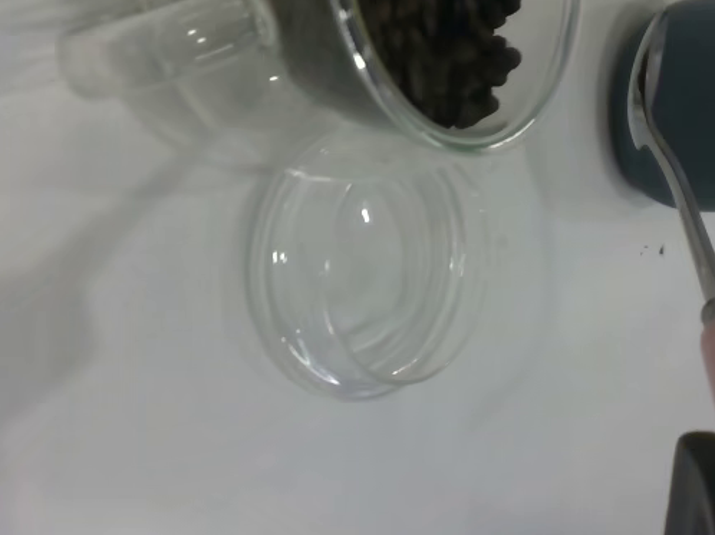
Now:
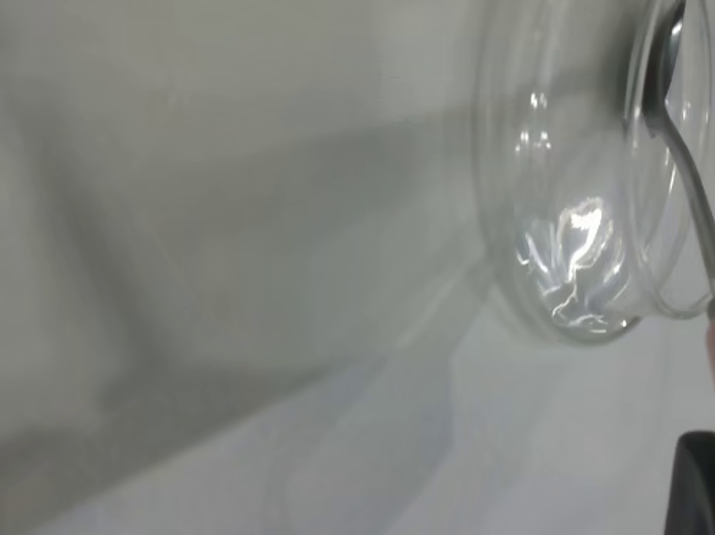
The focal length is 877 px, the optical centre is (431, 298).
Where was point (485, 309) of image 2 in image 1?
[288, 381]
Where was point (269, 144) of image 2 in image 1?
[110, 319]
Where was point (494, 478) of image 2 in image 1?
[315, 482]
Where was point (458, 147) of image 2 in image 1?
[249, 293]
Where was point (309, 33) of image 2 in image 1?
[130, 260]
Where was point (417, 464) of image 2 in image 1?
[244, 476]
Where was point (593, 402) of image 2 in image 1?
[408, 428]
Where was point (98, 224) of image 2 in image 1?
[16, 375]
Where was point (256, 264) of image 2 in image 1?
[109, 380]
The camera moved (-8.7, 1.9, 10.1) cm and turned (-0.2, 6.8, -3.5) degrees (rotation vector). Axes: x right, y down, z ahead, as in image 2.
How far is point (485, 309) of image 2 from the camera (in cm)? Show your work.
Match in image 1: (288, 381)
Lens distortion: small
Corrected for the turn = (288, 381) rotated by (0.2, -6.8, 3.5) degrees = (174, 368)
Disparity in x = 174 − 485 = -311 px
Pixels from centre = 174 − 431 = -257 px
Depth = (focal length × move right − pixels from centre × move ahead) ÷ disparity = (877 × (-8.7) − (-257) × 10.1) ÷ (-311) = (-7629.9 − (-2595.7)) ÷ (-311) = -5034.2 ÷ (-311) = 16.2 cm
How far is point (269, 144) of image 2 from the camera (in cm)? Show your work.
Match in image 1: (110, 319)
Lens distortion: small
Corrected for the turn = (110, 319) rotated by (0.2, -6.8, 3.5) degrees = (-15, 293)
Disparity in x = -15 − 269 = -284 px
Pixels from centre = -15 − 431 = -446 px
Depth = (focal length × move right − pixels from centre × move ahead) ÷ disparity = (877 × (-8.7) − (-446) × 10.1) ÷ (-284) = (-7629.9 − (-4504.6)) ÷ (-284) = -3125.3 ÷ (-284) = 11.0 cm
